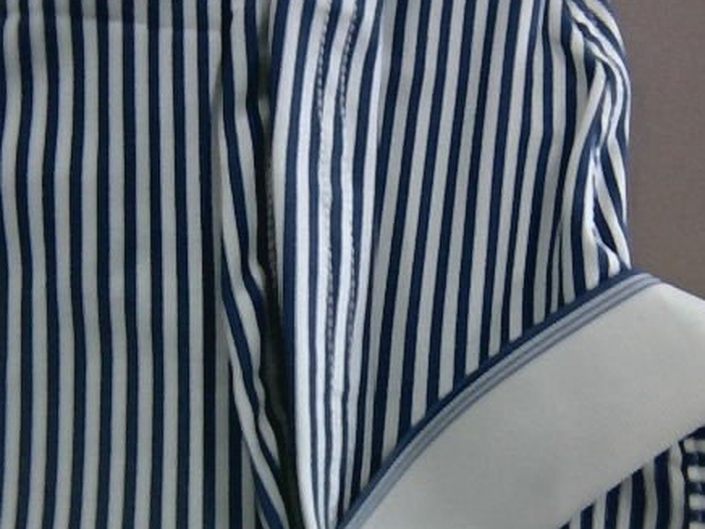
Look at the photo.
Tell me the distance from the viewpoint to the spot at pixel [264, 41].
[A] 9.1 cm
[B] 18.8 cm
B
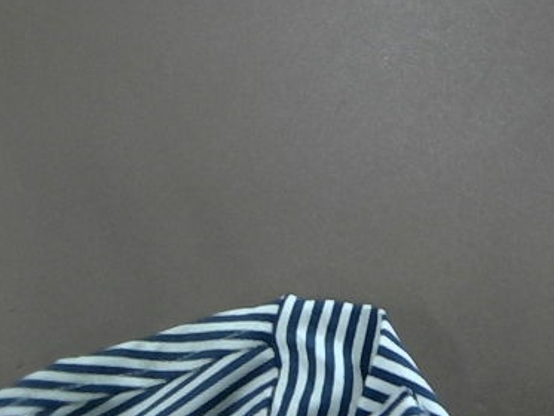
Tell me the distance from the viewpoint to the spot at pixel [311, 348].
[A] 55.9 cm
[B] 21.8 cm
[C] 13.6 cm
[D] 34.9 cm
B
